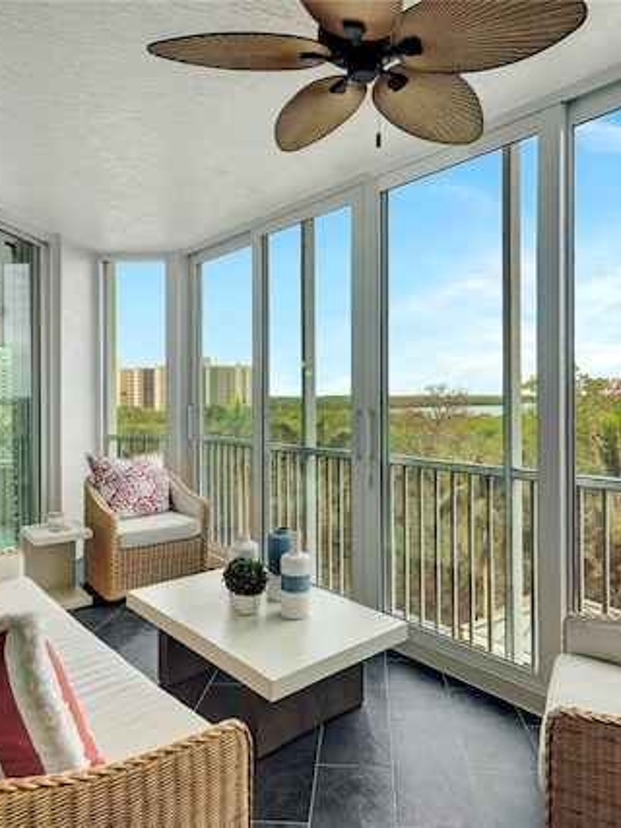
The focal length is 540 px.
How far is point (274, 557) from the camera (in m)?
2.240
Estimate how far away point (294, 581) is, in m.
2.076
